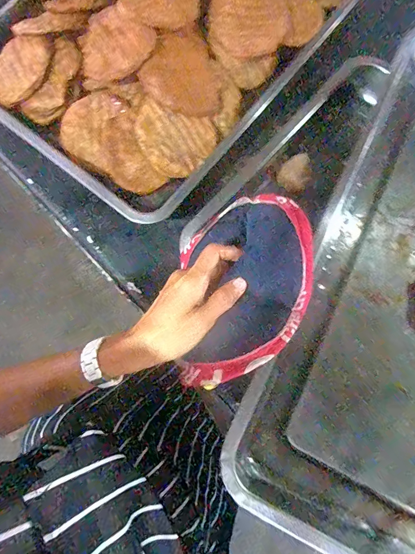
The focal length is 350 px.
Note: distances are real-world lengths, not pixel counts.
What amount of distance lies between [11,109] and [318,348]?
502mm

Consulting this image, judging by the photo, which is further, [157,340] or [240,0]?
[240,0]

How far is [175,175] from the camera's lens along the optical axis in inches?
18.23

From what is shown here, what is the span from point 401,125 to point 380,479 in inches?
16.22

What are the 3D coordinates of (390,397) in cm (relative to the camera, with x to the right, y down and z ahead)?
(19.5, 12.8, 38.4)

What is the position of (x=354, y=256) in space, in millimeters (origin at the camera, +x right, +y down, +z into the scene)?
(171, -25, 410)

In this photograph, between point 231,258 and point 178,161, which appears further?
point 178,161

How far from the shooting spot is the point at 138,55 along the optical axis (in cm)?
41.4

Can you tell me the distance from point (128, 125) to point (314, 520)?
0.47m

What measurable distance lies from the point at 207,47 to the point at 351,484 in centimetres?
53.2

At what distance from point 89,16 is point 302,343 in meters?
0.49

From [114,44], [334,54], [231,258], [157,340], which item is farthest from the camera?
[334,54]

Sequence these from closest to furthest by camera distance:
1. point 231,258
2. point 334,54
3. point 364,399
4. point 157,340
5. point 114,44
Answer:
point 157,340, point 231,258, point 364,399, point 114,44, point 334,54

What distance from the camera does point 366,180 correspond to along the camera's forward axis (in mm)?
426

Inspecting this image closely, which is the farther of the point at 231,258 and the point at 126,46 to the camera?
the point at 126,46

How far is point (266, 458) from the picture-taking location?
13.65 inches

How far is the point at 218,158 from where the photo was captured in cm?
43.7

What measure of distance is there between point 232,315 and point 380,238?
0.709 ft

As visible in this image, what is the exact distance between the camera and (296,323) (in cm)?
34.2

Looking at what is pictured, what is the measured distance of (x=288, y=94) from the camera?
45.8 cm

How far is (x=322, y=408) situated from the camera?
1.233ft

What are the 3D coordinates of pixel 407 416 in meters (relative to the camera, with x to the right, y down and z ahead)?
(0.212, 0.147, 0.381)

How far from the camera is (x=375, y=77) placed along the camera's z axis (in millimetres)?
466
